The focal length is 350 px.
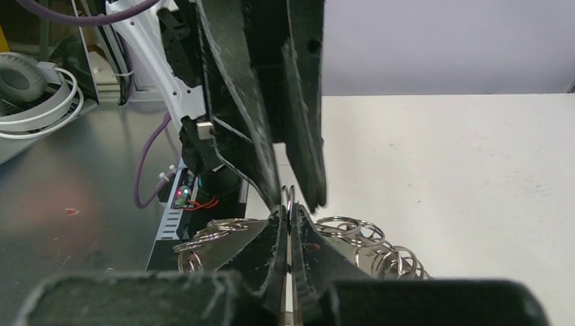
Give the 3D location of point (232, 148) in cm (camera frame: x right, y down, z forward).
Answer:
(-3.2, -0.8, 20.3)

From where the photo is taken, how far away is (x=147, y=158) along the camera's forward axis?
0.64 metres

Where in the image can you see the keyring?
(362, 240)

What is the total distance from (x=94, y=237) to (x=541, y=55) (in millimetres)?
912

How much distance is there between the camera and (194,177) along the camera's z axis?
1.958 ft

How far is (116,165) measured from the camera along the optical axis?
62.5 centimetres

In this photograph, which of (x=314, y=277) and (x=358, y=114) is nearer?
(x=314, y=277)

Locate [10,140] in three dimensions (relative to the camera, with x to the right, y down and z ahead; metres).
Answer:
(-0.519, -0.041, 0.655)

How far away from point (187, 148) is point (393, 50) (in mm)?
493

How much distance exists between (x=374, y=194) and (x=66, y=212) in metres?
0.49

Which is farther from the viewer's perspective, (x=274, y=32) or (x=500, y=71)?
(x=500, y=71)

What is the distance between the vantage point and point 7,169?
0.62 metres

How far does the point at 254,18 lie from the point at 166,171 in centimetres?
47.3

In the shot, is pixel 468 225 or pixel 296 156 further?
pixel 468 225

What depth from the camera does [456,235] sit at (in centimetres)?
49.3

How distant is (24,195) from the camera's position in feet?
1.90

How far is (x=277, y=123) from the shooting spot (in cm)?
20.3

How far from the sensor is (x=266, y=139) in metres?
0.16
